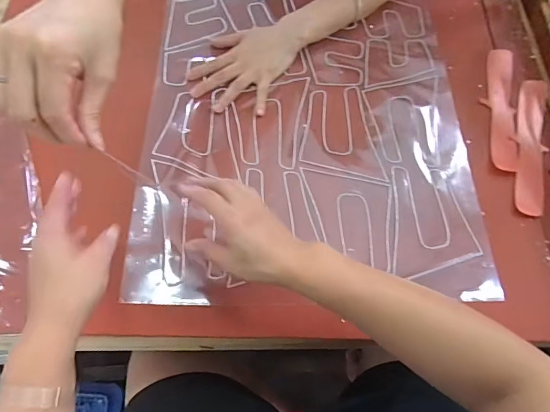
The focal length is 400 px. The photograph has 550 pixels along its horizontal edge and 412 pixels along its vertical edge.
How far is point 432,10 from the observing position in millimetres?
696

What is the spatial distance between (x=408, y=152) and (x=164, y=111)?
34.3cm

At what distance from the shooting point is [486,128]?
22.49 inches

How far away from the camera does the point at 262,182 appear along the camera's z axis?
0.53 m

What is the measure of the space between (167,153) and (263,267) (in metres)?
0.26

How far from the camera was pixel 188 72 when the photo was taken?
614 mm

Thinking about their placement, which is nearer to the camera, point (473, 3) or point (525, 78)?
point (525, 78)

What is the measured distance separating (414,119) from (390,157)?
0.244 ft

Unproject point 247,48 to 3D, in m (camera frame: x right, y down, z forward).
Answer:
(-0.039, -0.233, 0.602)

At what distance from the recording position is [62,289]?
12.75 inches

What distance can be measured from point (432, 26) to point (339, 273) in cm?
49.9

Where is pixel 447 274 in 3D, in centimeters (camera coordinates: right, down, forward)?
(21.3, 8.5, 48.3)

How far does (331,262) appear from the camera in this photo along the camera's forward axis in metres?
0.36

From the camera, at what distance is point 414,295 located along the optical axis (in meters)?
0.33

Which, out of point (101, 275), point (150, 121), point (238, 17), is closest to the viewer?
point (101, 275)

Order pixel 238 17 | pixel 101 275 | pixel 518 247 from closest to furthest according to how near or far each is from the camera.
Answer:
pixel 101 275, pixel 518 247, pixel 238 17

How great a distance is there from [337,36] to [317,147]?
0.22 meters

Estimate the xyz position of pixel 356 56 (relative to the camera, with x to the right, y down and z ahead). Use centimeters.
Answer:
(12.8, -23.3, 63.2)

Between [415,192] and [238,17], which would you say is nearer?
[415,192]

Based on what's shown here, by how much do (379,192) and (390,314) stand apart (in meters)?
0.22

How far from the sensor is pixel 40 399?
0.29m

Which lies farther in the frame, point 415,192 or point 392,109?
point 392,109

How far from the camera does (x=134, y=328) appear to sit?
1.450ft
